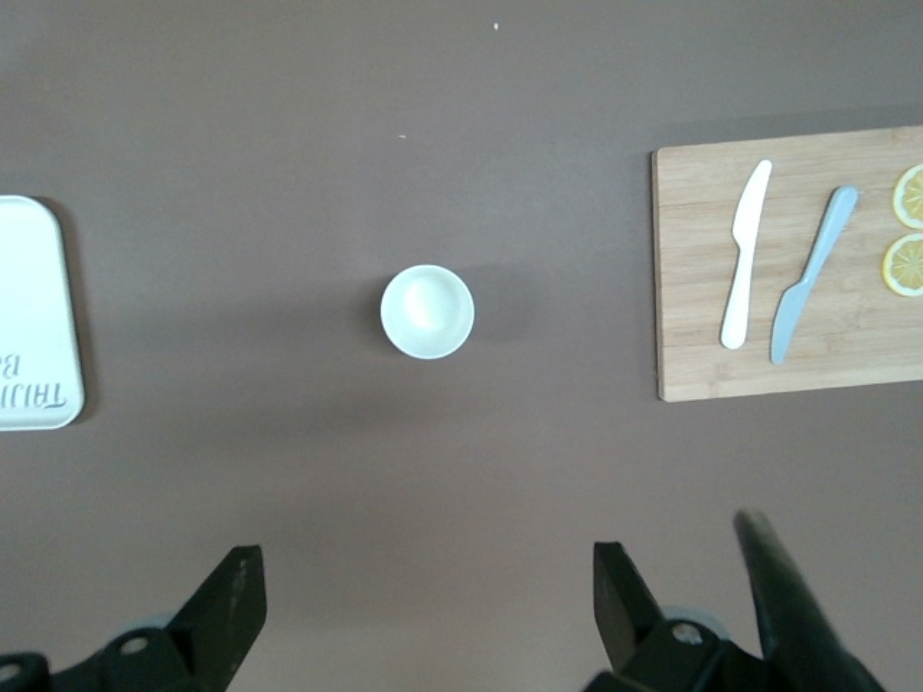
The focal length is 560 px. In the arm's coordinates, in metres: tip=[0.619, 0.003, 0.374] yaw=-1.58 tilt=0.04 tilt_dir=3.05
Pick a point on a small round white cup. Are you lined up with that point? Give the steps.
Small round white cup: at (427, 303)
Spot straight below the gripper: (451, 347)
Gap right in the image ≈ -0.018 m
Gap up in the image ≈ 0.048 m
Image right, in the arm's axes = (cos(yaw), sin(yaw)) = (cos(-1.58), sin(-1.58)) = (-0.009, -1.000)
Image up, in the arm's axes = (-sin(yaw), cos(yaw)) = (1.000, -0.009)
Move = gap right * image right + gap up * image up = -0.018 * (-0.009, -1.000) + 0.048 * (1.000, -0.009) = (0.048, 0.018) m
New position = tip + move = (0.619, 0.003) + (0.048, 0.018) = (0.667, 0.021) m
Distance to move = sqrt(0.048^2 + 0.018^2) = 0.051 m
Lined up (within 0.02 m)? 0.051 >= 0.02, so no
